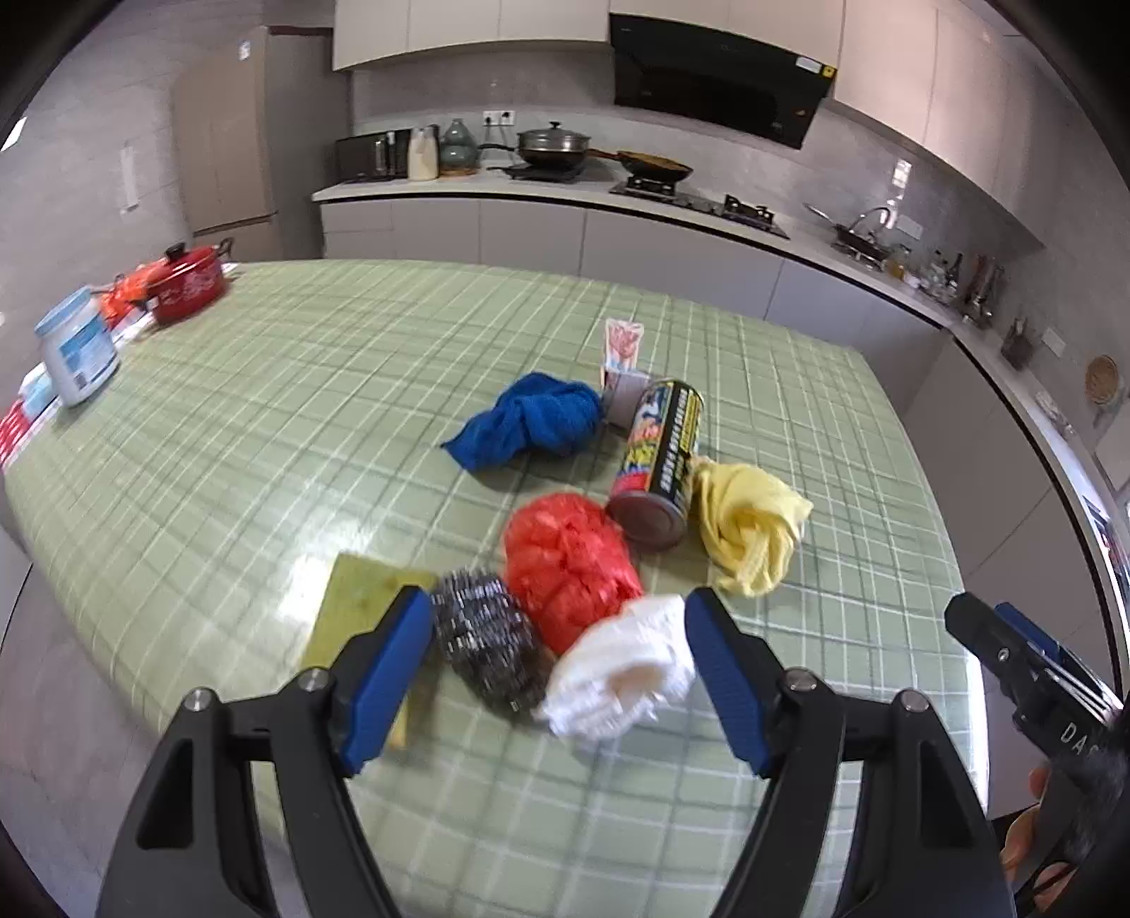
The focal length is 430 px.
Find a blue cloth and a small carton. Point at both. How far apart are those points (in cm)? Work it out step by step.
Blue cloth: pixel (530, 421), depth ≈ 28.6 cm
Small carton: pixel (622, 354), depth ≈ 32.9 cm
Gap in the image plane ≈ 9.3 cm
Depth gap = 32.9 − 28.6 = 4.3 cm
Distance = √(gap in the image plane² + depth gap²) = √(9.3² + 4.3²) = 10.2 cm
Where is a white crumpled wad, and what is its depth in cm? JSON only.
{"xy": [622, 671], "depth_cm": 16.3}
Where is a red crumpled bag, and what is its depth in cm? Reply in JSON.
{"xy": [569, 565], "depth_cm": 21.2}
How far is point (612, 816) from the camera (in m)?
0.16
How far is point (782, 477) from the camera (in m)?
0.32
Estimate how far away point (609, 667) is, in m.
0.16
